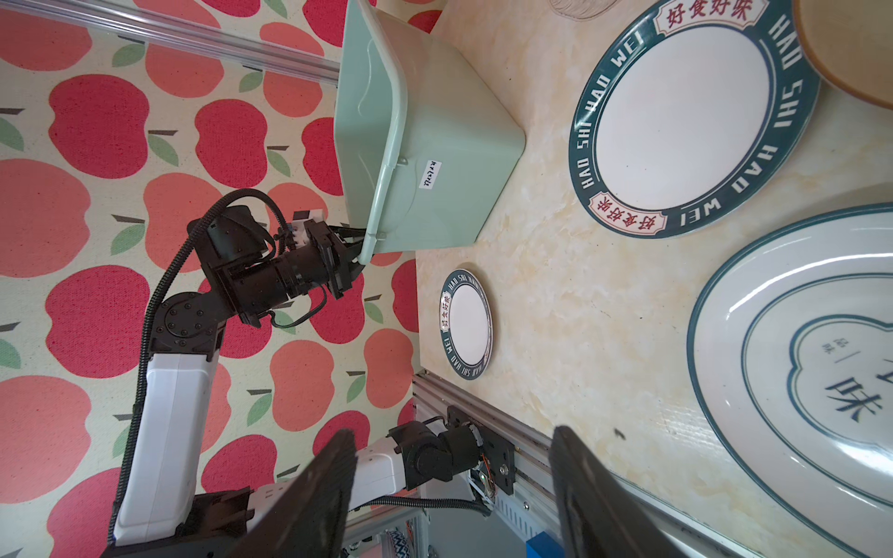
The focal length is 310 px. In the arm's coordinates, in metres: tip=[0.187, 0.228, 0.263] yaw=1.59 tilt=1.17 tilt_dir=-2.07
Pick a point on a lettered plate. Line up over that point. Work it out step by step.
Lettered plate: pixel (792, 316)
Going straight down, the gripper lands at: (780, 347)
Offset right in the picture ≈ 0.006 m
Offset up in the picture ≈ 0.020 m
Picture right, in the arm's axes = (cos(yaw), sin(yaw)) = (cos(1.59), sin(1.59)) = (-0.019, 1.000)
Picture up, in the arm's axes = (-sin(yaw), cos(yaw)) = (-1.000, -0.019)
Move = offset right * picture right + offset up * picture up = 0.006 * (-0.019, 1.000) + 0.020 * (-1.000, -0.019) = (-0.020, 0.006) m
New position = tip + move = (0.187, 0.228) + (-0.020, 0.006) = (0.167, 0.234) m
Distance to move = sqrt((-0.020)^2 + 0.006^2) = 0.021 m
Lined up to begin with (within 0.02 m)? 0.021 >= 0.02, so no
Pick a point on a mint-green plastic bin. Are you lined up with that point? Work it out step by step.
Mint-green plastic bin: pixel (429, 140)
Going straight down, the gripper lands at: (780, 347)
Offset right in the picture ≈ -0.248 m
Offset up in the picture ≈ 0.190 m
Picture right, in the arm's axes = (cos(yaw), sin(yaw)) = (cos(1.59), sin(1.59)) = (-0.019, 1.000)
Picture up, in the arm's axes = (-sin(yaw), cos(yaw)) = (-1.000, -0.019)
Move = offset right * picture right + offset up * picture up = -0.248 * (-0.019, 1.000) + 0.190 * (-1.000, -0.019) = (-0.185, -0.252) m
New position = tip + move = (0.187, 0.228) + (-0.185, -0.252) = (0.002, -0.024) m
Distance to move = sqrt((-0.185)^2 + (-0.252)^2) = 0.313 m
Lined up (within 0.02 m)? 0.313 >= 0.02, so no
